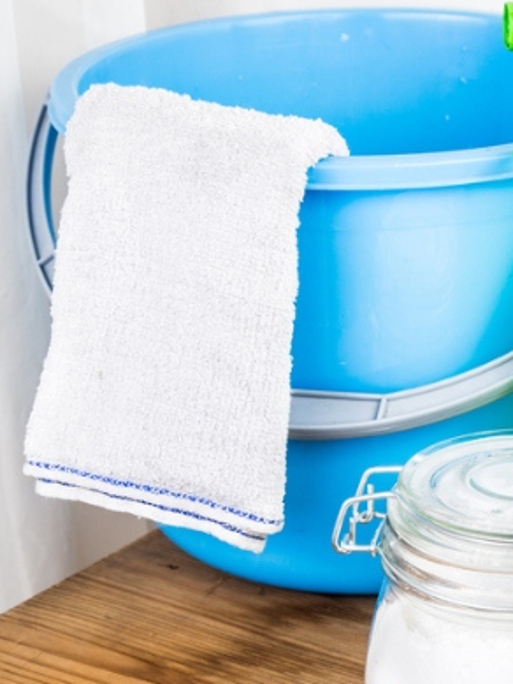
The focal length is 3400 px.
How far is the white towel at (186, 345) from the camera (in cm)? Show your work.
Opposite edges: (212, 104), (142, 519)
Physical span ≈ 15.1 cm
Span in the image = √((212 - 142)² + (519 - 104)²) = 421 px
Distance = focal length · physical span / span in the image = 3400 · 15.1 / 421 = 121.9 cm
